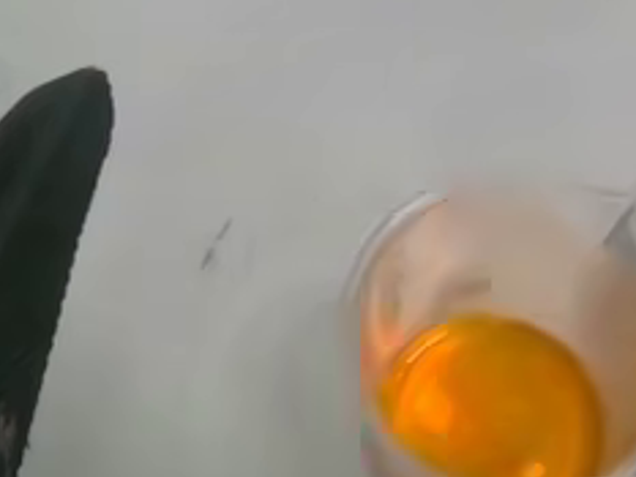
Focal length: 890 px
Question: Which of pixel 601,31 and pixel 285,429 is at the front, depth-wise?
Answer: pixel 285,429

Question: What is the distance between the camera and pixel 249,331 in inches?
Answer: 12.8

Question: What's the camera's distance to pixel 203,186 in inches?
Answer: 13.9

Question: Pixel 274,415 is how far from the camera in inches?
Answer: 12.2

